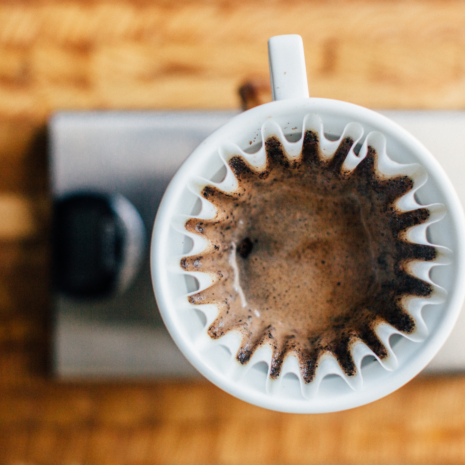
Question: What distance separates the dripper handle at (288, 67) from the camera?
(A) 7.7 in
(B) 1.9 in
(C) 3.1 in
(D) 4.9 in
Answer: (A) 7.7 in

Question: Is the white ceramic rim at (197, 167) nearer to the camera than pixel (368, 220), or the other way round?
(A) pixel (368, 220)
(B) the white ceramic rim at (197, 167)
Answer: (B) the white ceramic rim at (197, 167)

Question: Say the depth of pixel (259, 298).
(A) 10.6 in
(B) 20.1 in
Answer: (A) 10.6 in

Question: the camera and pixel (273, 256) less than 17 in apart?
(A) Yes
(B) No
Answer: (A) Yes

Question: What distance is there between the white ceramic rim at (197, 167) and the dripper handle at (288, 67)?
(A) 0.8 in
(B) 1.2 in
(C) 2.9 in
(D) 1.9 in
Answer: (D) 1.9 in

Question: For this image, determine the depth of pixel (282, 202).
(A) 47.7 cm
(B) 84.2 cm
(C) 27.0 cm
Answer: (C) 27.0 cm

